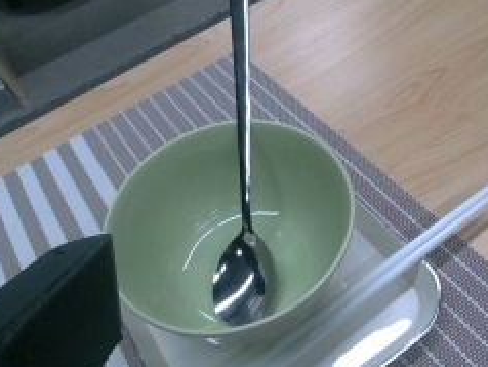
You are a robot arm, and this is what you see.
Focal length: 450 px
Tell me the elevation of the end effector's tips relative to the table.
I'd estimate 0.138 m.
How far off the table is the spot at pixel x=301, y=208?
It's 0.027 m up.
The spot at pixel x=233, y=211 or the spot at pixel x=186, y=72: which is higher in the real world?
It's the spot at pixel x=233, y=211.
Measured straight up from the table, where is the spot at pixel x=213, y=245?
Its height is 0.017 m.
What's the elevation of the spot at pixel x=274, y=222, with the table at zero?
Its height is 0.015 m.
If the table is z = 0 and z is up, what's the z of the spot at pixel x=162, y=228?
It's 0.039 m up.
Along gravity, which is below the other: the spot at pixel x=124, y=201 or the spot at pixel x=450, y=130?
It's the spot at pixel x=450, y=130.
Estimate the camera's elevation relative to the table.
It's 0.238 m up.
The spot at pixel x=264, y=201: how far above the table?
It's 0.023 m up.
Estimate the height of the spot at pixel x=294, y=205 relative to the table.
It's 0.026 m up.
